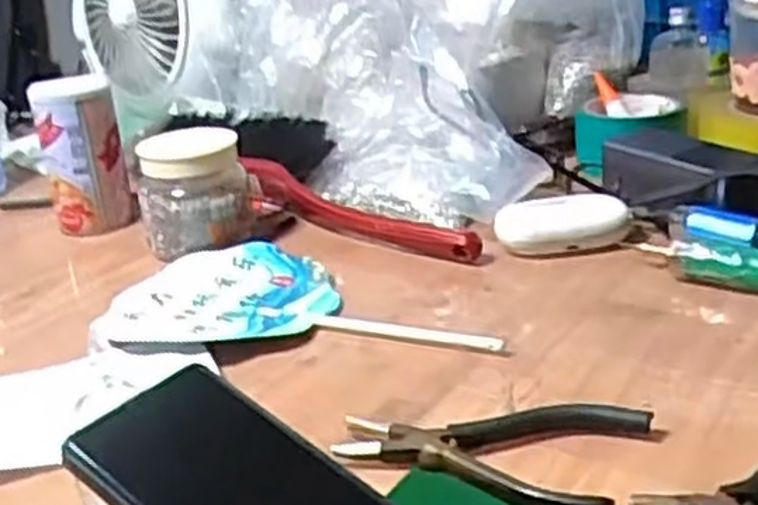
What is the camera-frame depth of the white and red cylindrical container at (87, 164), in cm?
81.7
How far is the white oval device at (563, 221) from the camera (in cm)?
68.8
